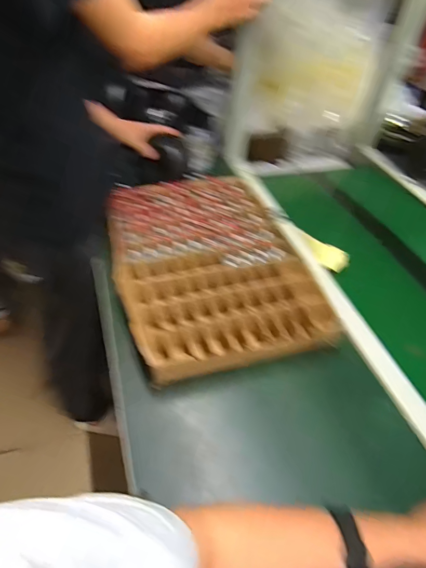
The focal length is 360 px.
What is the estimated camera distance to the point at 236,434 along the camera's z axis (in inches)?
20.67

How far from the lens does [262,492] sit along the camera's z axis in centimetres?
48.6

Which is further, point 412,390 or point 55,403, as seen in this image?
point 55,403

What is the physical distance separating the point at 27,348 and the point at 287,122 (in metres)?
1.391

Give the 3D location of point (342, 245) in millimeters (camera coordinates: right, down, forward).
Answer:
(373, -112, 1050)

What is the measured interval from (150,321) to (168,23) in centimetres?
47.6

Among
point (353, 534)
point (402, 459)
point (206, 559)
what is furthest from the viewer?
point (402, 459)

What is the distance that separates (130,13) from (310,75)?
0.740m

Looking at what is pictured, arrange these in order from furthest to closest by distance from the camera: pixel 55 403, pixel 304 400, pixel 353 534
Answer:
pixel 55 403 → pixel 304 400 → pixel 353 534

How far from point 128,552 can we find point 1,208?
0.666 m

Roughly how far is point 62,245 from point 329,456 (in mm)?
719

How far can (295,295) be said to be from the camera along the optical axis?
2.015ft

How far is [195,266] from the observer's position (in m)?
0.649

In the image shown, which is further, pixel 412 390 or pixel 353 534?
pixel 412 390

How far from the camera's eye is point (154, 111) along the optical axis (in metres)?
1.010

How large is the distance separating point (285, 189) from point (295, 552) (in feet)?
3.051

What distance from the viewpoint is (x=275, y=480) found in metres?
0.491

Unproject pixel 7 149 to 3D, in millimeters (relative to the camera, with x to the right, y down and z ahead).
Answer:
(-364, -239, 644)

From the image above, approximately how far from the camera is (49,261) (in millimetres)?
856

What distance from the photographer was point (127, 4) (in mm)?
525

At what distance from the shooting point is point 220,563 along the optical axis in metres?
0.344

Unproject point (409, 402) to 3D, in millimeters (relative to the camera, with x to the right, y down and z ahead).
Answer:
(287, 172, 530)

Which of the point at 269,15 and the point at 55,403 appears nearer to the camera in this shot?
the point at 269,15
